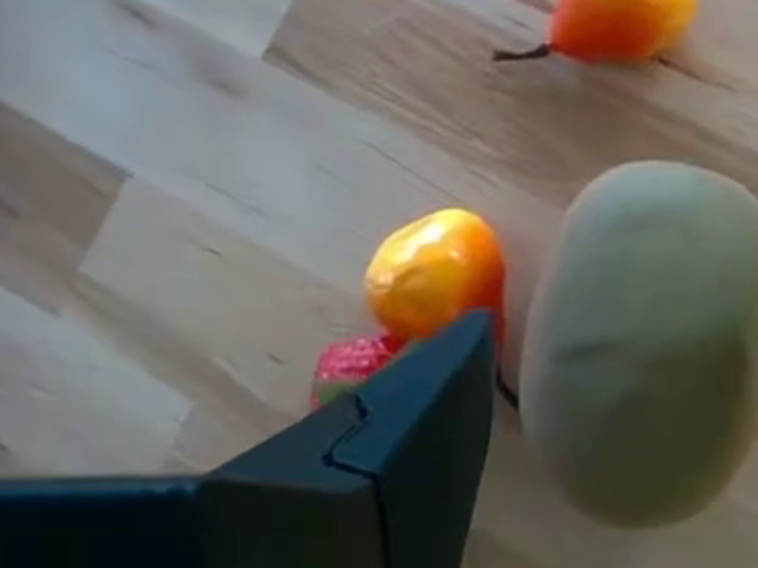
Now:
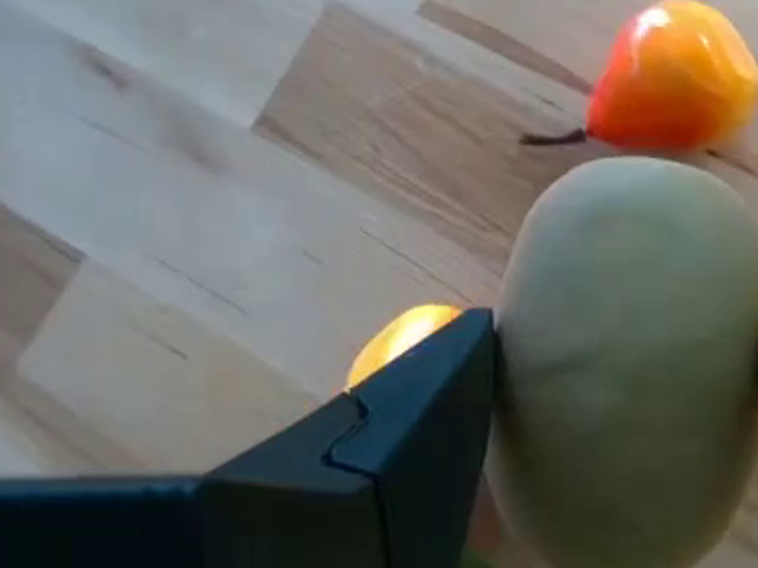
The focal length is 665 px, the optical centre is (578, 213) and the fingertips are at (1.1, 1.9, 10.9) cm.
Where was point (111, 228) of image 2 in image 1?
[151, 149]
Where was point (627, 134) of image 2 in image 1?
[585, 47]
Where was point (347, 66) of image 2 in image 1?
out of view
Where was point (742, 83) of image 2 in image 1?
out of view
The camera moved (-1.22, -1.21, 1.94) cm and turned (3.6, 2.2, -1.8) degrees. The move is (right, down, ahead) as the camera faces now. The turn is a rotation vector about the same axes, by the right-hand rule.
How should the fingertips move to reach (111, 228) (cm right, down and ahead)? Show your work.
Match in image 1: (151, 149)
Lens distortion: small
Without the rotation = (151, 149) rotated by (-3.6, -2.2, 1.8) degrees = (118, 176)
Shift in y = 176 - 228 = -52 px
Pixels from centre = 176 - 213 = -37 px
Depth = (focal length * move down - pixels from centre * move ahead) / shift = (665 * (-1.21) - (-37) * 1.94) / (-52) = (-804.65 - (-71.78)) / (-52) = -732.87 / (-52) = 14.1 cm
Right of the camera = (x - centre x) * depth / focal length = (111 - 578) * 14.1 / 665 = -9.9 cm
Down from the camera = (y - centre y) * depth / focal length = (228 - 213) * 14.1 / 665 = 0.3 cm
Offset = (right, down, depth) - fingertips = (-9.9, 0.3, 14.1) - (1.1, 1.9, 10.9) = (-11.0, -1.6, 3.2) cm
Between the fingers? no
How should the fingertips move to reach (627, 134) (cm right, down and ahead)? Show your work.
Match in image 1: (585, 47)
Lens distortion: small
Without the rotation = (585, 47) rotated by (-3.6, -2.2, 1.8) degrees = (564, 91)
Shift in x = 564 - 627 = -63 px
Pixels from centre = 564 - 578 = -14 px
Depth = (focal length * move right - pixels from centre * move ahead) / shift = (665 * (-1.22) - (-14) * 1.94) / (-63) = (-811.3 - (-27.16)) / (-63) = -784.14 / (-63) = 12.4 cm
Right of the camera = (x - centre x) * depth / focal length = (627 - 578) * 12.4 / 665 = 0.9 cm
Down from the camera = (y - centre y) * depth / focal length = (134 - 213) * 12.4 / 665 = -1.5 cm
Offset = (right, down, depth) - fingertips = (0.9, -1.5, 12.4) - (1.1, 1.9, 10.9) = (-0.2, -3.4, 1.5) cm
Between the fingers? no
